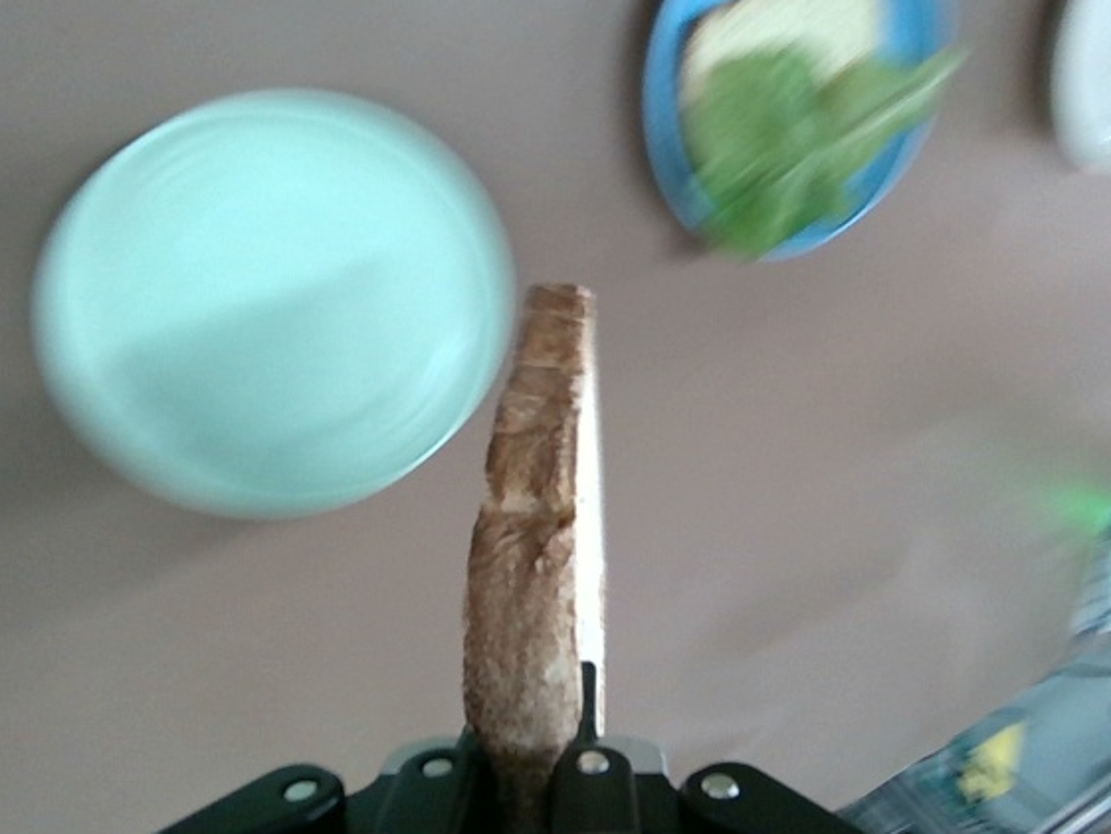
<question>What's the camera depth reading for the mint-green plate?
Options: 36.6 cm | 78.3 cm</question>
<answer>36.6 cm</answer>
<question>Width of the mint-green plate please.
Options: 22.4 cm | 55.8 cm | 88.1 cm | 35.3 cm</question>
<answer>22.4 cm</answer>
